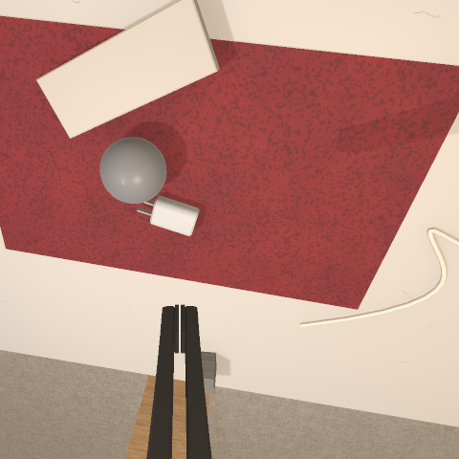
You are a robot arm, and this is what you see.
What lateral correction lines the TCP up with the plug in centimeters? The left/right displacement of the plug relative to the tool tip is 0.9 centimeters to the left.
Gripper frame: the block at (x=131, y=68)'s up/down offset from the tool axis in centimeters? Seen from the wrist camera, the block at (x=131, y=68) sits off the gripper axis vertically, at 10.8 centimeters up.
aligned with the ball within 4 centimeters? No.
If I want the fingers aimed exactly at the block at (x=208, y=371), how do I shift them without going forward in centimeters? To line the gripper up with the block at (x=208, y=371), it should move 3.6 centimeters to the right and 26.7 centimeters down.
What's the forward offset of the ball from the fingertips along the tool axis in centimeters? Along where the gripper points, the separation between its tips and the ball is 14.1 centimeters.
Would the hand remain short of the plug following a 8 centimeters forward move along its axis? Yes.
